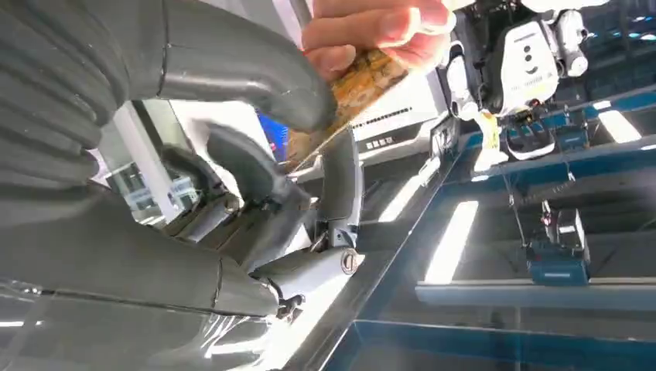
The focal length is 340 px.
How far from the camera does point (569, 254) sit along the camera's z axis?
1.705m

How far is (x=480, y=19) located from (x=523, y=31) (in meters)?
0.201

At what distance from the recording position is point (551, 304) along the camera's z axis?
6.400ft

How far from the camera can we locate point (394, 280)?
8.740 ft

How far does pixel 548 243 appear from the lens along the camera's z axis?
1.801 meters

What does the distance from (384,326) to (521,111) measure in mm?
1525

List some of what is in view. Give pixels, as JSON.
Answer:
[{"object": "card", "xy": [351, 86]}]

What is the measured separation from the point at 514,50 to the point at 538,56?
0.122 metres

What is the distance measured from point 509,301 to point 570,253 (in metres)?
0.537

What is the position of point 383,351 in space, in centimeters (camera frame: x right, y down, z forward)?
(36.9, 109.7, 223.3)

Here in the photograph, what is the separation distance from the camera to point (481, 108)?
1.754 metres

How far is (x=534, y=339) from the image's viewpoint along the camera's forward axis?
1.745 meters

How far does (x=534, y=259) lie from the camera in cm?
179.2

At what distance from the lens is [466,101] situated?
171.2 cm

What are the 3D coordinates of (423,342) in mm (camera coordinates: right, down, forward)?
(597, 968, 2088)
